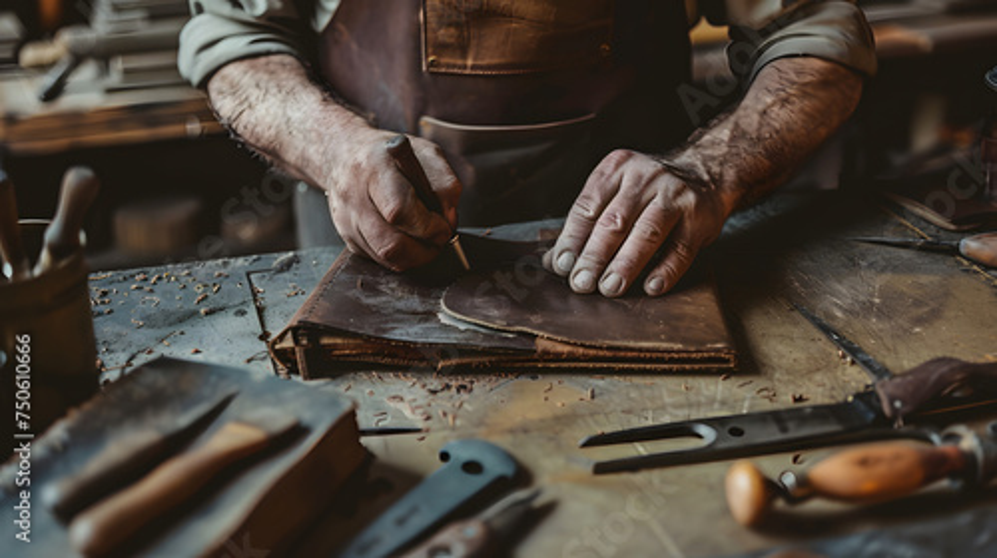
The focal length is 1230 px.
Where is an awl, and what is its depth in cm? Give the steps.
Position in the image: (421, 188)
Endpoints: (393, 138), (469, 270)
Apparent span = √((469 - 393)² + (270 - 138)²) = 152 px
True span ≈ 10.6 cm
Depth = focal length × true span / apparent span = 1230 × 10.6 / 152 = 85.8 cm
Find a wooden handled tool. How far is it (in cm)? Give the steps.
Position in the image: (128, 459)
Endpoints: (48, 507), (234, 393)
Apparent span = √((234 - 48)² + (507 - 393)²) = 218 px
True span ≈ 10.7 cm
Depth = focal length × true span / apparent span = 1230 × 10.7 / 218 = 60.4 cm
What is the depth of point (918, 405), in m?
0.71
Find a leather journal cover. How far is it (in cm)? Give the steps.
Position in the image: (493, 319)
Endpoints: (298, 315), (724, 323)
Apparent span = √((724 - 298)² + (323 - 315)²) = 426 px
True span ≈ 27.9 cm
Depth = focal length × true span / apparent span = 1230 × 27.9 / 426 = 80.6 cm
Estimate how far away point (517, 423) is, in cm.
73.6
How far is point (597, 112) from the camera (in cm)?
107.4
